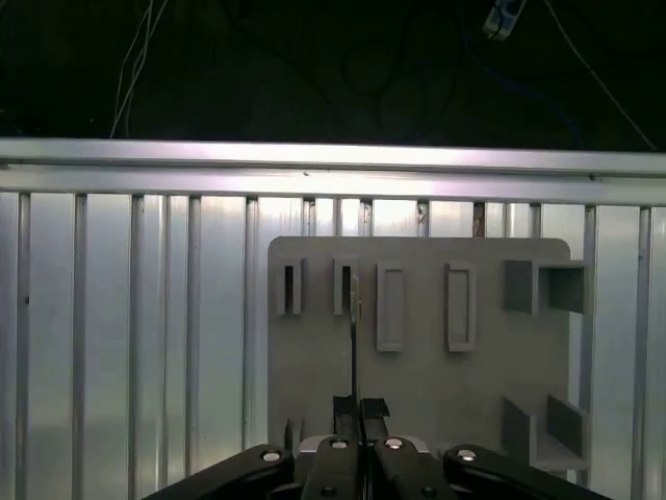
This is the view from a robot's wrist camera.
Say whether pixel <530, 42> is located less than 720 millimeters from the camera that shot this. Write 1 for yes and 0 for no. 0
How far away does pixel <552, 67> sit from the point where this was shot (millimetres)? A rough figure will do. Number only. 1110
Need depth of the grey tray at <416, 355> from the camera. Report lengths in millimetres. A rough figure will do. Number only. 281
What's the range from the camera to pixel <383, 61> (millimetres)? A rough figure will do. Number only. 1100
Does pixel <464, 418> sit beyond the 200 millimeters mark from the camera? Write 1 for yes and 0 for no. 1
